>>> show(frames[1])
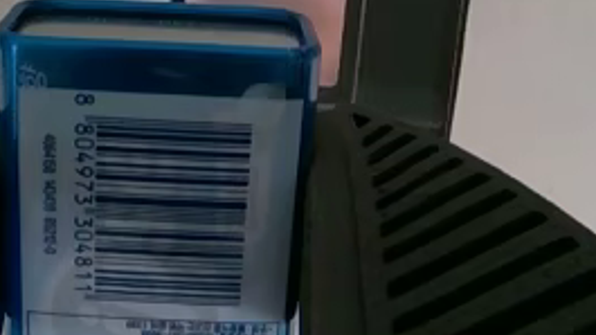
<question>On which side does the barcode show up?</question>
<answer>left</answer>
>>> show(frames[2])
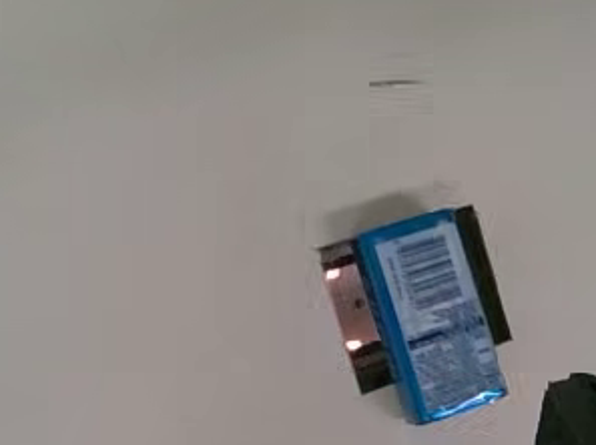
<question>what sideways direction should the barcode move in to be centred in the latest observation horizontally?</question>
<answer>left</answer>
